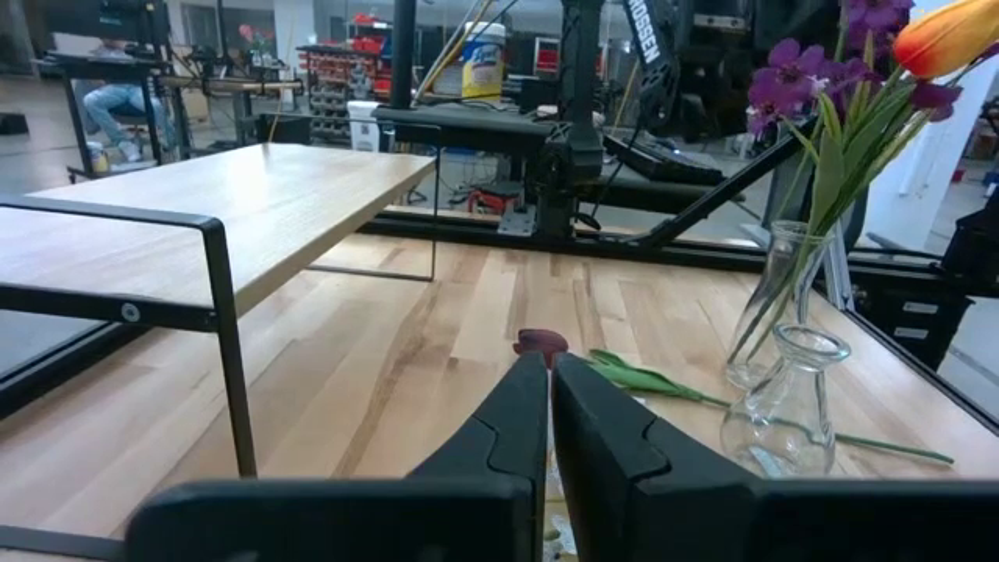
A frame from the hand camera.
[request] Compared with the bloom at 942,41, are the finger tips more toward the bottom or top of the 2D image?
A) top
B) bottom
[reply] B) bottom
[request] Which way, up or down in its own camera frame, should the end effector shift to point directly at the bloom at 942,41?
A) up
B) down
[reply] A) up
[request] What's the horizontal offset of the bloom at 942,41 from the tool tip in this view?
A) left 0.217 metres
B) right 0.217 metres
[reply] B) right 0.217 metres
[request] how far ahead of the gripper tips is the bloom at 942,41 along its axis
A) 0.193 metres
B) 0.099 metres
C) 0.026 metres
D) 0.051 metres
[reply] A) 0.193 metres
